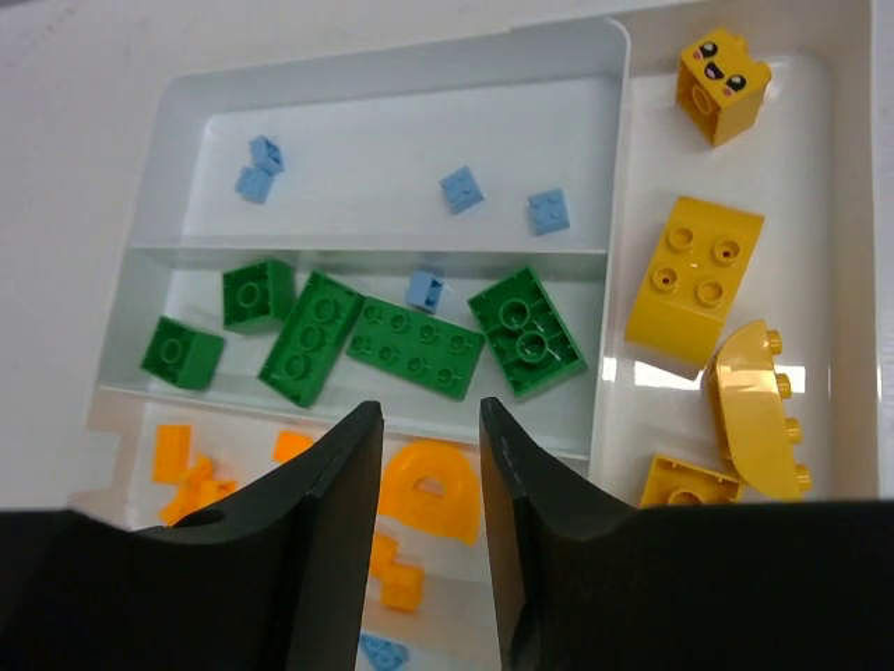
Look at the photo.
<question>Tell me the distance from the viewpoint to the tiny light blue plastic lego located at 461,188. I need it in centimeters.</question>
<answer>26.8 cm</answer>
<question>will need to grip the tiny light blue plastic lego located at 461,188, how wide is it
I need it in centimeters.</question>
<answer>1.6 cm</answer>
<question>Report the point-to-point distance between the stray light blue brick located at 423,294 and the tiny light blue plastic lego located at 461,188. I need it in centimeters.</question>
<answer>5.6 cm</answer>
